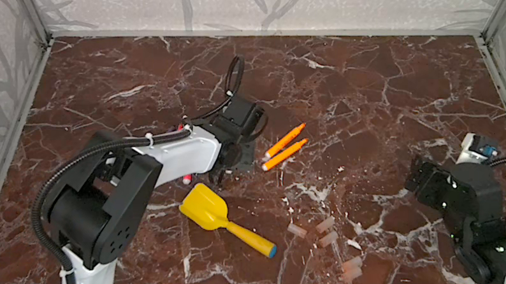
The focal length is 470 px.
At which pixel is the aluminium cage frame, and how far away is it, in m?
(41, 28), 1.235 m
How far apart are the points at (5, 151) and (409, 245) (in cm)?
89.0
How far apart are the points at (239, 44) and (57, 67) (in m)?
0.460
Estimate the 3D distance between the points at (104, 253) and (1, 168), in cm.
66.0
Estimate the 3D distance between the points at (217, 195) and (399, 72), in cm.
55.1
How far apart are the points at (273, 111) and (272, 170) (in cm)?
15.5
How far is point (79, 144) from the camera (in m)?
1.029
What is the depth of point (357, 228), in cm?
90.7
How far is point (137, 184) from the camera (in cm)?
51.8
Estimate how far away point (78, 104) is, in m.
1.098
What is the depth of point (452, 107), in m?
1.095
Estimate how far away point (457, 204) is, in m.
0.667
